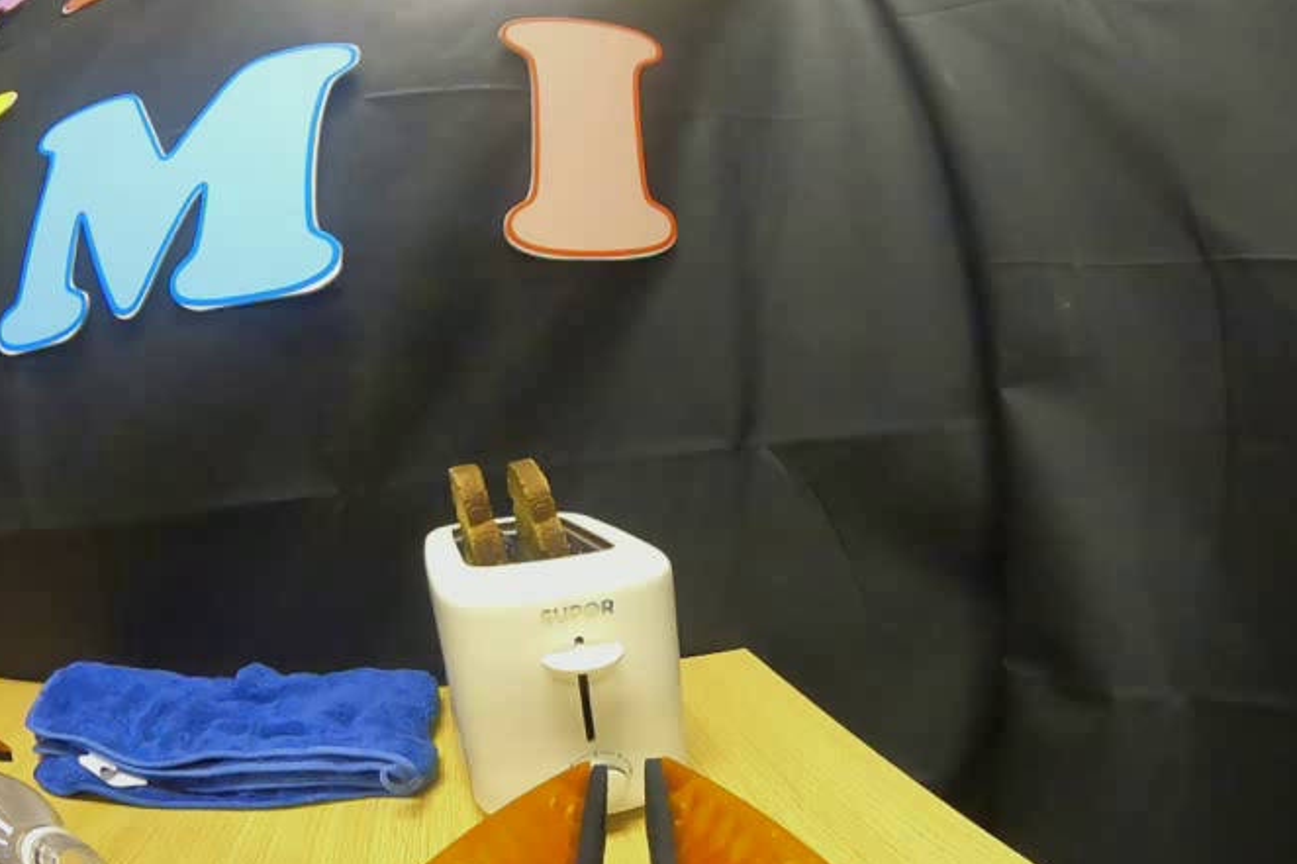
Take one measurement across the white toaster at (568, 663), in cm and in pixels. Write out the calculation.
Actual span: about 11.0 cm
Endpoints: (447, 679), (679, 650)
Span in the image = sqrt((679 - 447)^2 + (679 - 650)^2) = 234 px
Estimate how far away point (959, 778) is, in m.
0.447
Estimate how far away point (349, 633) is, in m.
0.460
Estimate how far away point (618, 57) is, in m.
0.465
